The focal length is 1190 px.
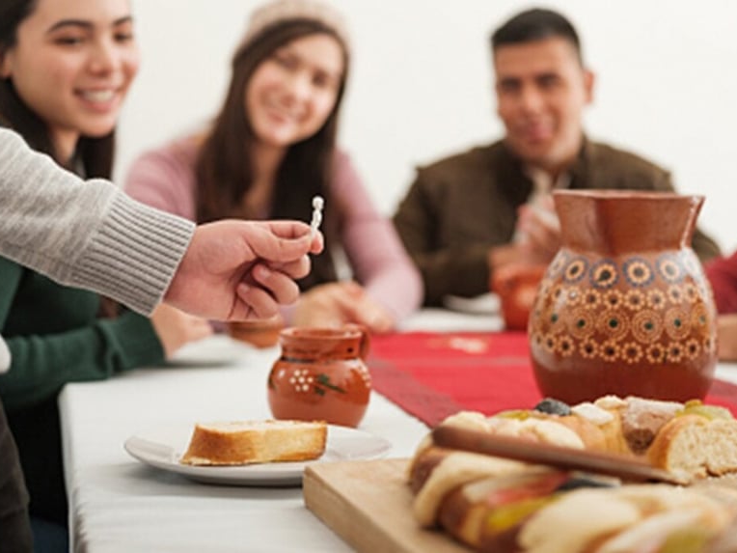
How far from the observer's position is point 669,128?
4.57m

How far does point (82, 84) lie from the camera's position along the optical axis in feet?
6.70

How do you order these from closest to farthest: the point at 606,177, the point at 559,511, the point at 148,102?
the point at 559,511, the point at 606,177, the point at 148,102

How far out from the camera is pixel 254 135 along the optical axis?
283 centimetres

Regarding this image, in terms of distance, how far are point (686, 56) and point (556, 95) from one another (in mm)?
1514

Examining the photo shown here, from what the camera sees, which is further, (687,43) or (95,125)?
(687,43)

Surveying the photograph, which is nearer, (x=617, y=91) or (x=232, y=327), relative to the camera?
(x=232, y=327)

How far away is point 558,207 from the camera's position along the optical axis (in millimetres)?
1361

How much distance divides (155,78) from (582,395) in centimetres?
304

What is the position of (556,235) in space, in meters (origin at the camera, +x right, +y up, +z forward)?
(0.41, 0.09, 2.59)

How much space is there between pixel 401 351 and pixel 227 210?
2.73 ft

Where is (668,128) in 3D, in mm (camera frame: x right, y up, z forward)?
(1150, 567, 4574)

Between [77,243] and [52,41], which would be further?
[52,41]

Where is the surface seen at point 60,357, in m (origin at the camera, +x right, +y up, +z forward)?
(-0.42, -0.11, 1.63)

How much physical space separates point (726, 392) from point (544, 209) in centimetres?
112

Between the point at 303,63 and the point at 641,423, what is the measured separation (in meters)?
1.94

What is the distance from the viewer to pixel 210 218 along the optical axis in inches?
106

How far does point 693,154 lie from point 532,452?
4090 millimetres

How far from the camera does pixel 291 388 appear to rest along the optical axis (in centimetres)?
127

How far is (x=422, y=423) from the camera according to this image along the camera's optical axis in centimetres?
137

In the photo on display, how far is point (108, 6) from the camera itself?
205cm

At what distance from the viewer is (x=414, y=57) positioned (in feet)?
14.2

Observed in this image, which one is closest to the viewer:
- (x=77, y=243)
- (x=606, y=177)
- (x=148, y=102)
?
(x=77, y=243)
